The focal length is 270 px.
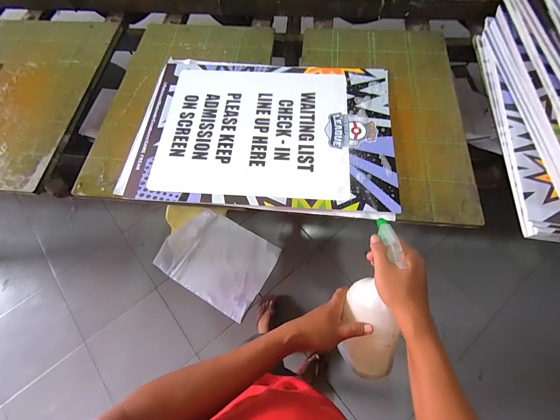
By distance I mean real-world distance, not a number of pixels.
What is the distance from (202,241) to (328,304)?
3.755 feet

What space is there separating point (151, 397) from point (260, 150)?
0.483 meters

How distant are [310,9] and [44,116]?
79.9cm

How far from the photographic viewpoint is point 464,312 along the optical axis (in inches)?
50.04

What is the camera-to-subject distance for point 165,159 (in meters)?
0.608

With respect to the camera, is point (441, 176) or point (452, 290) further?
point (452, 290)

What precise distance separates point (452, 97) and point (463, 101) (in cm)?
105.4

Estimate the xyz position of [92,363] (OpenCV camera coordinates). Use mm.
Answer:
(-898, 738, 1279)

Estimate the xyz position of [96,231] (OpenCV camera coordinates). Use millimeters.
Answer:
(-1048, 123, 1518)

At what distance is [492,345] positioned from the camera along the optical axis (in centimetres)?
120.2

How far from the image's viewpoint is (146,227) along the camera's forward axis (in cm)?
149.3

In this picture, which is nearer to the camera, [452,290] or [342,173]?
[342,173]

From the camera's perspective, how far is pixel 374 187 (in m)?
0.565

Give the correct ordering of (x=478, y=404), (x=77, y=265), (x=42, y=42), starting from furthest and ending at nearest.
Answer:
(x=77, y=265) > (x=478, y=404) > (x=42, y=42)

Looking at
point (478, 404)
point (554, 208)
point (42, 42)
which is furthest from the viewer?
point (478, 404)

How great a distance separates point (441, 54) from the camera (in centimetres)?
72.1

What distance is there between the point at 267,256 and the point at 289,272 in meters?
0.148

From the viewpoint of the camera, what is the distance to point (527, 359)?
1.163 meters

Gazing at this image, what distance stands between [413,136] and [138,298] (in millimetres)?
1439

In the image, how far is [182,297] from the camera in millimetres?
1396

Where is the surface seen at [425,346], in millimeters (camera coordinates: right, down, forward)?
(172, 161, 316)

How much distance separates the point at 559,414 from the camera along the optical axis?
109.6 cm

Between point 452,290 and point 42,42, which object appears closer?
point 42,42
